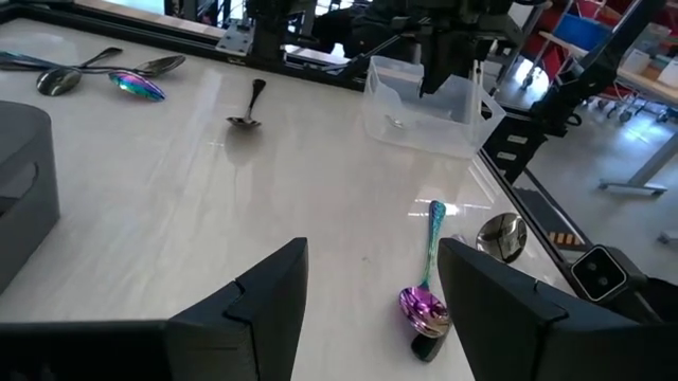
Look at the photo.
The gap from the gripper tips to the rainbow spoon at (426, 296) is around 19 centimeters.
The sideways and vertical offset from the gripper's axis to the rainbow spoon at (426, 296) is 6 centimeters right and 12 centimeters down.
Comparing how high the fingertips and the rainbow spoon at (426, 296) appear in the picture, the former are higher.
